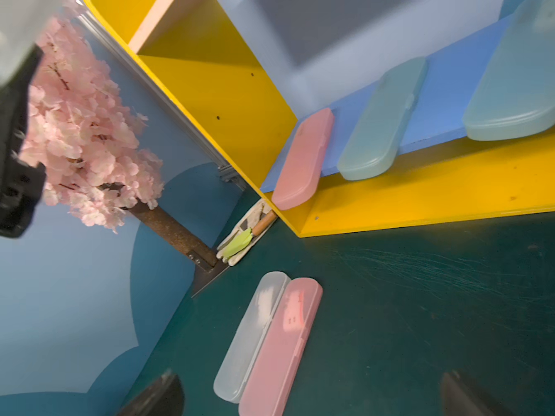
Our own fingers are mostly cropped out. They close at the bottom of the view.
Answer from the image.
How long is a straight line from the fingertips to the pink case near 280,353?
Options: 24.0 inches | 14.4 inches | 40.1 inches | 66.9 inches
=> 14.4 inches
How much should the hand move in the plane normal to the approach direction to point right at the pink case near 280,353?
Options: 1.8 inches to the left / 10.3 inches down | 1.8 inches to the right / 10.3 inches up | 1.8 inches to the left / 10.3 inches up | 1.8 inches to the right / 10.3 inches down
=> 1.8 inches to the left / 10.3 inches down
